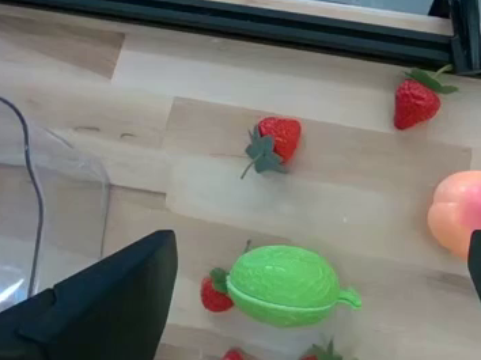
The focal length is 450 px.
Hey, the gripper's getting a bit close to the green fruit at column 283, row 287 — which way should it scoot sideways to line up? left
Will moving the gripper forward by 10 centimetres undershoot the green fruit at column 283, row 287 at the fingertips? Yes.
